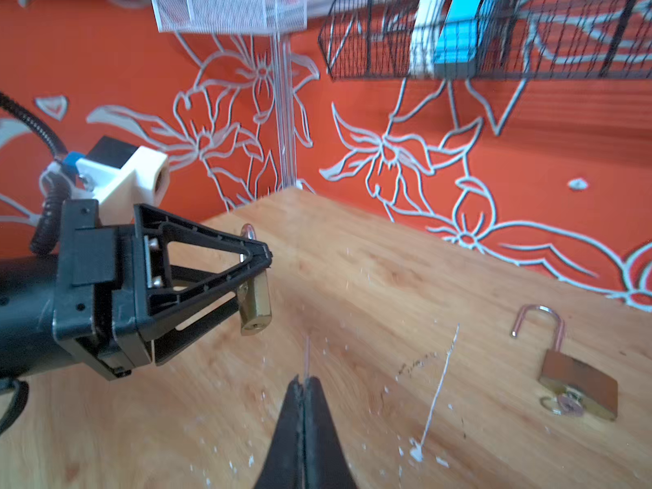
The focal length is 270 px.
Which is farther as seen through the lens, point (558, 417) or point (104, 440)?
point (558, 417)

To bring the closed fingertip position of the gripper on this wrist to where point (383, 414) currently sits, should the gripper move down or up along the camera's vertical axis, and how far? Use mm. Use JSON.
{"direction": "down", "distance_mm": 113}

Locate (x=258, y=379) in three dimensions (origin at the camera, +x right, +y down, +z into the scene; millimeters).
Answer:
(-79, 144, 313)

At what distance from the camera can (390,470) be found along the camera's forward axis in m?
0.250

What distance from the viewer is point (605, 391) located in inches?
11.86

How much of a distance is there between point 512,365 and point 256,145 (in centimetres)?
67.9

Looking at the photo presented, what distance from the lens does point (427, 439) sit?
0.892 feet

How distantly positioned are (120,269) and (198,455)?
0.711 feet

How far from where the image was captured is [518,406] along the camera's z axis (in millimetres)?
300

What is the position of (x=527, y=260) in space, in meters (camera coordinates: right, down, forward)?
(0.344, 0.025, 0.507)

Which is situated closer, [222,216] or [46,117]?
[46,117]

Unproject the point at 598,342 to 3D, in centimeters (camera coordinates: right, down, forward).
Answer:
(32.8, 11.1, 36.7)

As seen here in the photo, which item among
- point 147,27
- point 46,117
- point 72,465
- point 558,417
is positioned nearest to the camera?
point 72,465

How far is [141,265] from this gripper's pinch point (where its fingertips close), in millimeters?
94

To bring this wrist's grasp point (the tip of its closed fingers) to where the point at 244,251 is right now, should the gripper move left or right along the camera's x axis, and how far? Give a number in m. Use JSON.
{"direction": "left", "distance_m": 0.044}

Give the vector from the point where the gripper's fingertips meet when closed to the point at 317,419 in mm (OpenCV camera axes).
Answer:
(6, -4, -21)

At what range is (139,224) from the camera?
0.443 ft

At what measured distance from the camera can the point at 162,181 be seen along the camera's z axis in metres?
0.207

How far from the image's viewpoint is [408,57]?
15.16 inches

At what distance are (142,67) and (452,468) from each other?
710 mm

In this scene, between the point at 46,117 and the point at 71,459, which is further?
the point at 46,117

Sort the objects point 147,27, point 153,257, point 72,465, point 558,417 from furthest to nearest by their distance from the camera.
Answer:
point 147,27, point 558,417, point 72,465, point 153,257

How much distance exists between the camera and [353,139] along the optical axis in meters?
0.650

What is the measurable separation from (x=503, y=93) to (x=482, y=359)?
14.54 inches

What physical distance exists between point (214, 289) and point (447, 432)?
0.263m

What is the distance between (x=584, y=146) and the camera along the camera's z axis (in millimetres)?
408

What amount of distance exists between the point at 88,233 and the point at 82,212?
0.044ft
